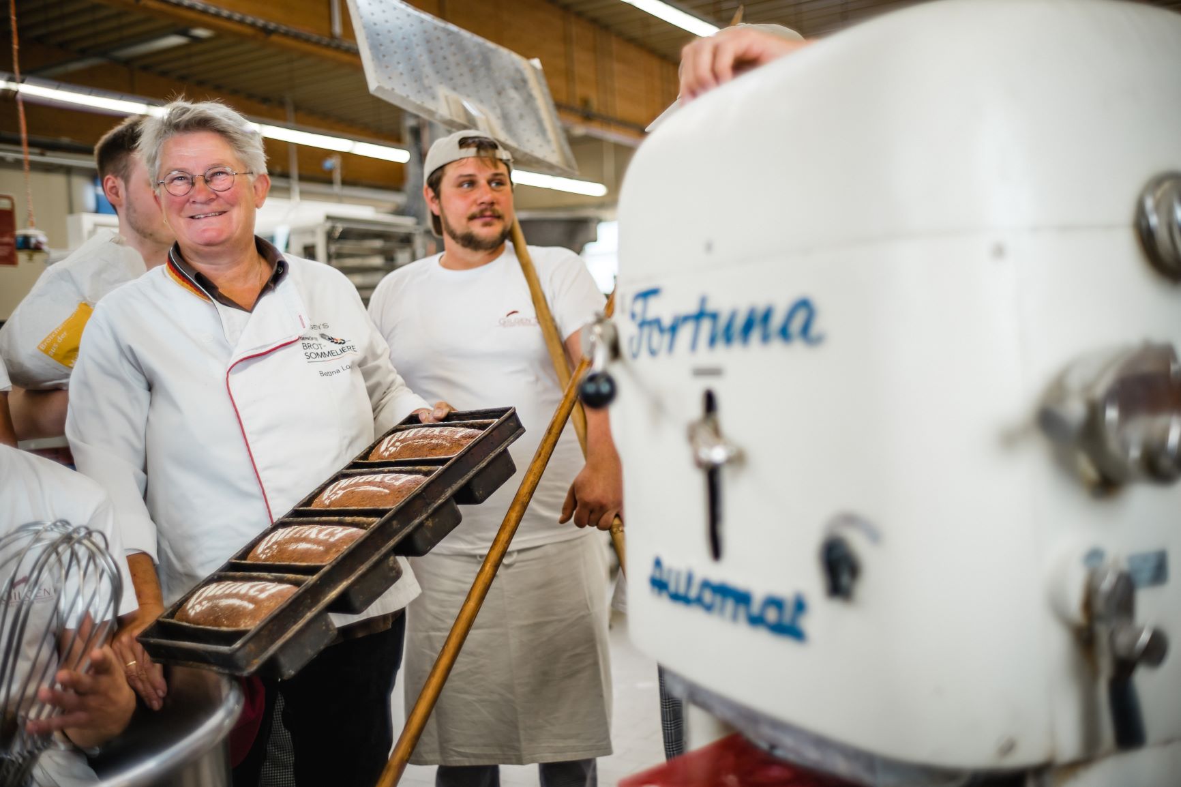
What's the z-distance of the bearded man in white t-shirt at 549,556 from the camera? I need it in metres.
2.84 metres
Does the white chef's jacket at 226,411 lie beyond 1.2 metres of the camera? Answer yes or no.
Yes
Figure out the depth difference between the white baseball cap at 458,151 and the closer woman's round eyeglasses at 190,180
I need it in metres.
0.78 metres
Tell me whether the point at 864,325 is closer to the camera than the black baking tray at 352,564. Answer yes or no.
Yes
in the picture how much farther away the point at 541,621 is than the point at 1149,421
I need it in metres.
1.52 metres
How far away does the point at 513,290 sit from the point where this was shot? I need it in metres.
2.93 metres
